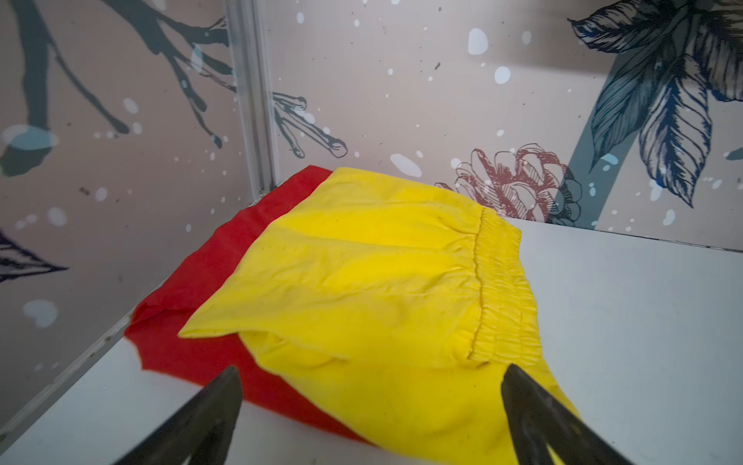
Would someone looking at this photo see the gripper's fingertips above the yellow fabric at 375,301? no
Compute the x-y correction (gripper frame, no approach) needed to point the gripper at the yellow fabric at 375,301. right 6 mm and down 41 mm
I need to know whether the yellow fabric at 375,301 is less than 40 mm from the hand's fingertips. no
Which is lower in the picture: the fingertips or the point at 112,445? the point at 112,445
